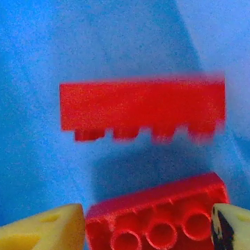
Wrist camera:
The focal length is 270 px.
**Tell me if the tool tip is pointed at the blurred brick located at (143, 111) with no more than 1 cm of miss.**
No

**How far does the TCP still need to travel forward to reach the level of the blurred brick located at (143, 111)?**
0.026 m

